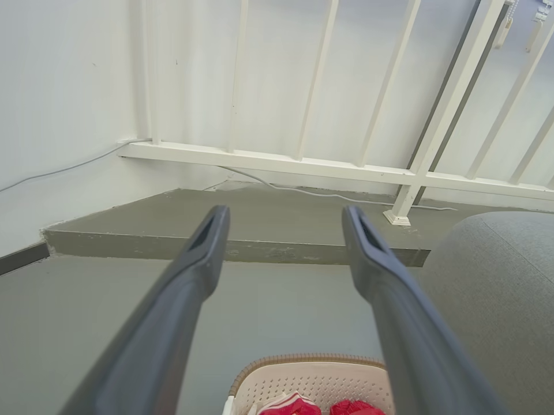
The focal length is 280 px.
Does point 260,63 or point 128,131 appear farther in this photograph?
point 260,63

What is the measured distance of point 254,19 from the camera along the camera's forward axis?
76.9 centimetres

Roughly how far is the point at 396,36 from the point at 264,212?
689 mm

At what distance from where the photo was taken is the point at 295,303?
684 millimetres

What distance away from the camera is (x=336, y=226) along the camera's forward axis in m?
0.861

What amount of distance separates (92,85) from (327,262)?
714 millimetres

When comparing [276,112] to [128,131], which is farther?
[276,112]

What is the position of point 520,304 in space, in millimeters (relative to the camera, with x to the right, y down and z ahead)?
(382, 153, 433)

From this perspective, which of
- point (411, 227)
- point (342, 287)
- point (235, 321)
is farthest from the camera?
point (411, 227)

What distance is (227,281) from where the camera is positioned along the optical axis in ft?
2.309

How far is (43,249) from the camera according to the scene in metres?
0.645

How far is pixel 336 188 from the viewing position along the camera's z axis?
1.076 metres

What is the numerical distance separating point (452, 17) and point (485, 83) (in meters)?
0.241

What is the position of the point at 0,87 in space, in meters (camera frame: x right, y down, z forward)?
(-0.476, -0.206, 0.449)

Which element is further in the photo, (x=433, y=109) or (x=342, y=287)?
(x=433, y=109)

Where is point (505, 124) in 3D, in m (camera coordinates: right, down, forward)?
(0.672, -0.243, 0.800)

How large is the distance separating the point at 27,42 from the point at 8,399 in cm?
59.2

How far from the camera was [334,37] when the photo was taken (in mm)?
832

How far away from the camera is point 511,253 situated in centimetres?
47.5

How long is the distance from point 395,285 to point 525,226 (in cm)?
61.0

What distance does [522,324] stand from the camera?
16.69 inches

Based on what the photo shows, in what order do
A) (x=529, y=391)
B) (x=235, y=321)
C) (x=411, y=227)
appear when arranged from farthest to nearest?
(x=411, y=227), (x=235, y=321), (x=529, y=391)

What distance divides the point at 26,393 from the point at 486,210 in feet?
4.832
